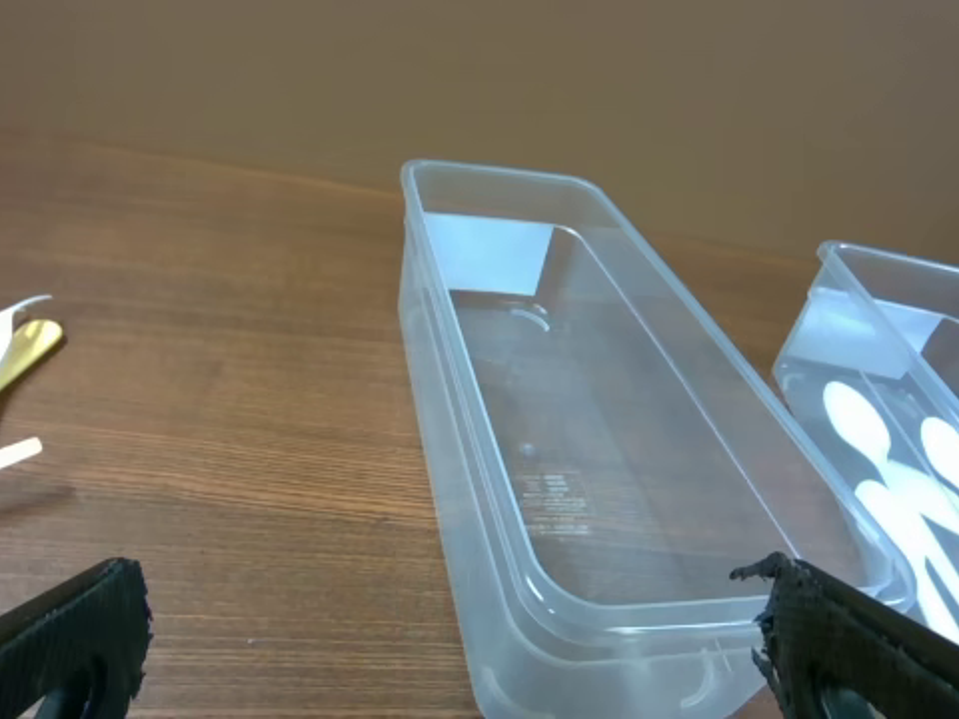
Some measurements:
- Relative to the gripper, is the white spoon near (856, 420) on the right or the left in this photo?
- right
- Is the white plastic utensil near (950, 456) within reach for the gripper fingertips if they can only go 80 cm in a straight line? Return a boolean.
- true
